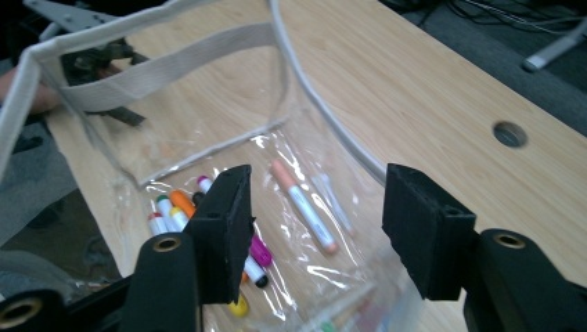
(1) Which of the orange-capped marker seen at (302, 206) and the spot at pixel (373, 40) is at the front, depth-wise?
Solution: Checking the orange-capped marker seen at (302, 206) against the spot at pixel (373, 40), the one with less depth is the orange-capped marker seen at (302, 206).
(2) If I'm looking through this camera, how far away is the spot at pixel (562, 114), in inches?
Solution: The camera is separated from the spot at pixel (562, 114) by 51.2 in.
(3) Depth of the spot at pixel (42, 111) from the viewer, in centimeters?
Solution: In camera coordinates, the spot at pixel (42, 111) has a depth of 40.5 cm.
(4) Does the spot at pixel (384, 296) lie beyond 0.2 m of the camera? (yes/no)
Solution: Yes.
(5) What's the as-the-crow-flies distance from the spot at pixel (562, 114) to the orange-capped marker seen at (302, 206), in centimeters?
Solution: The distance from the spot at pixel (562, 114) to the orange-capped marker seen at (302, 206) is 152.6 cm.
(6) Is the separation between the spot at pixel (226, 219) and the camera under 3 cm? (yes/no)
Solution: No.
